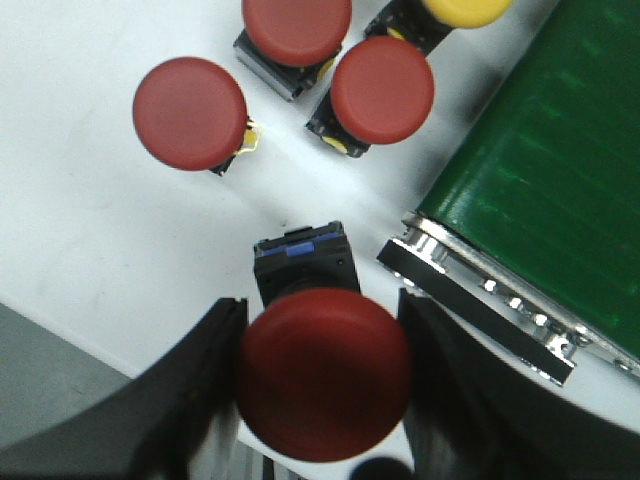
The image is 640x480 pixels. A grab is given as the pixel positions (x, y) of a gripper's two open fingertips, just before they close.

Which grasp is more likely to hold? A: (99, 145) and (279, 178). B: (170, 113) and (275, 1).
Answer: A

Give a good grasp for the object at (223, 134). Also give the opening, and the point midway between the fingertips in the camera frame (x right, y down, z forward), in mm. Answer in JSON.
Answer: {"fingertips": [[142, 175], [255, 70]], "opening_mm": 62, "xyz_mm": [-49, -38, 197]}

